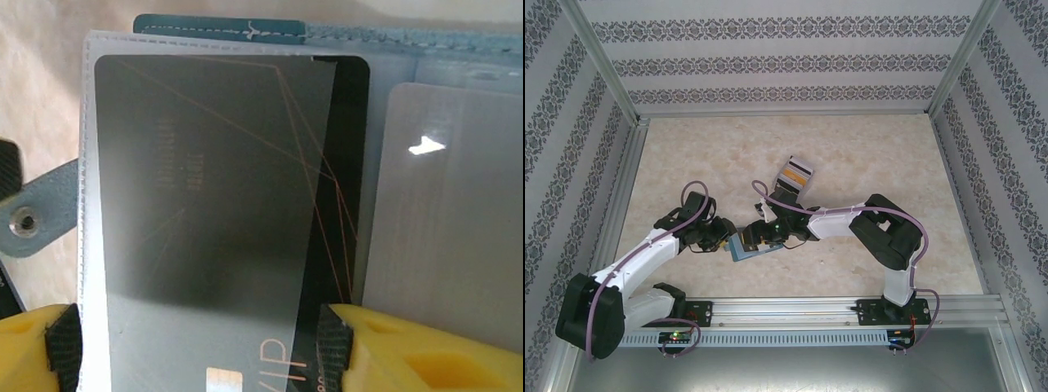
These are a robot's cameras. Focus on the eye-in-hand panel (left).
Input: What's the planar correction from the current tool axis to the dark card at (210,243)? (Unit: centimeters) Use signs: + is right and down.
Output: (0.2, -1.3)
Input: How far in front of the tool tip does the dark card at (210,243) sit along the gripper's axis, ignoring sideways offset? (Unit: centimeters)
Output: 1.0
